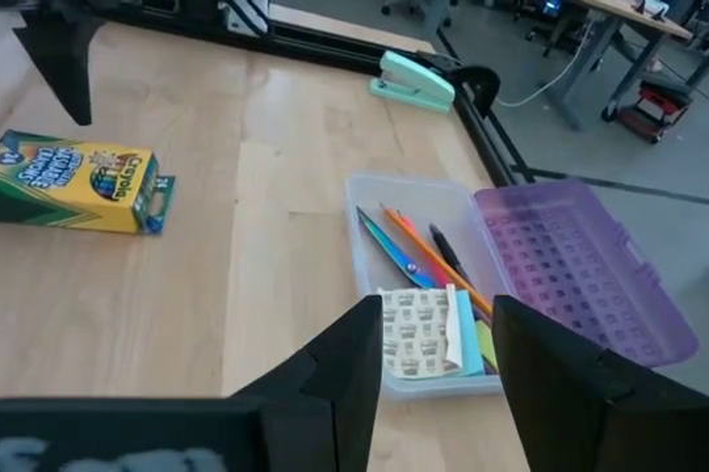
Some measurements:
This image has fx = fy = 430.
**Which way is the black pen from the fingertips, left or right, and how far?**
Around 3.2 cm right.

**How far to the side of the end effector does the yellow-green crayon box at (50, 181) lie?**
Roughly 25.3 cm left.

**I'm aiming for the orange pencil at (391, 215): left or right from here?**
Left!

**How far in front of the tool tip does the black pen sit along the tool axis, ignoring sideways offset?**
Around 28.0 cm to go.

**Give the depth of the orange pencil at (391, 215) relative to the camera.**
Maybe 40.8 cm.

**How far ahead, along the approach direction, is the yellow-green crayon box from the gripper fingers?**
19.3 cm from the fingertips.

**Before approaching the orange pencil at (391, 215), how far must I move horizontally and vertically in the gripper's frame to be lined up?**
Move the gripper 1.5 cm left and 6.8 cm down.

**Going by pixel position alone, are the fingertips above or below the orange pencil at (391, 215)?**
The fingertips appear below the orange pencil at (391, 215) in the image.

